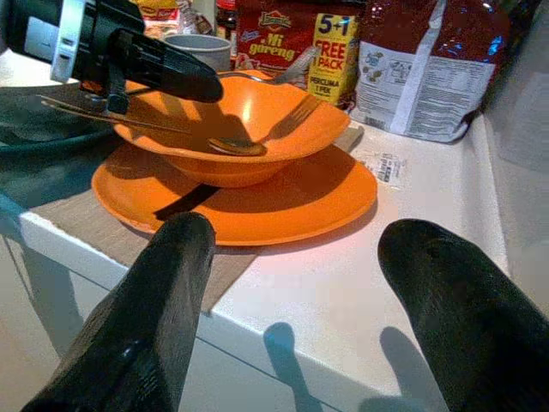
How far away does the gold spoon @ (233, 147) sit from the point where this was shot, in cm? 34.1 cm.
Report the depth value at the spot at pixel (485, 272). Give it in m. 0.071 m.
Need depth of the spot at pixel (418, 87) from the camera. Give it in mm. 410 mm.
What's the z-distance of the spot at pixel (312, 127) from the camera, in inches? 12.2 in.
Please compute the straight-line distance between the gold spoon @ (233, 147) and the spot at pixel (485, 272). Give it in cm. 29.1 cm.
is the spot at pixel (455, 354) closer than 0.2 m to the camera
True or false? True.
